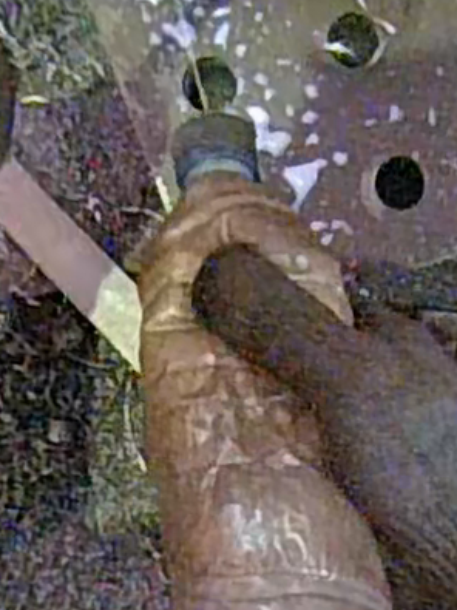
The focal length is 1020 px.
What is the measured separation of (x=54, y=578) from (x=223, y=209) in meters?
0.356

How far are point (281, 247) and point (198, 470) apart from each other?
3.16 inches

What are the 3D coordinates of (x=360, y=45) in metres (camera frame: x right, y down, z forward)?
(0.065, -0.126, 0.503)

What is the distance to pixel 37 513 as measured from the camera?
0.611 meters

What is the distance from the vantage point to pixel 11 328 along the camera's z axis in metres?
0.595

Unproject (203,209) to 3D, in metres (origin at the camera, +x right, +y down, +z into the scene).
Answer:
(-0.008, -0.031, 0.335)

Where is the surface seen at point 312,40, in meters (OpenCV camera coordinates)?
(0.042, -0.128, 0.505)

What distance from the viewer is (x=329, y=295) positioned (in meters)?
0.341

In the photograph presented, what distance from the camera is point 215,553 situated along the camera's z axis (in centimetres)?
28.8

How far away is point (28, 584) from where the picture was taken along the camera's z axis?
0.611 metres

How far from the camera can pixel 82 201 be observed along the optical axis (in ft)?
1.852

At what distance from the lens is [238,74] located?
1.656 ft

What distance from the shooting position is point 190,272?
327 millimetres

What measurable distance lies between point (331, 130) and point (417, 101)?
4.5 cm

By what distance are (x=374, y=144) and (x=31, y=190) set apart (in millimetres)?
186

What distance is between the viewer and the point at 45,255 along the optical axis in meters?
0.566
